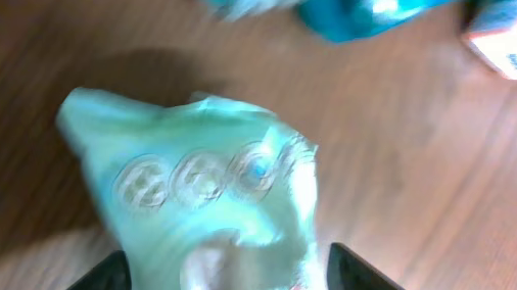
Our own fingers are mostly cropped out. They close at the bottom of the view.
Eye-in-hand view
Q1. How much lateral travel brings the tool tip in line with the teal packet located at (199, 166)? Answer in inches.
A1. 0.2 in to the left

Q2. Per the end effector's camera, does it need to go up or down to point at the teal packet located at (199, 166)?
A2. Up

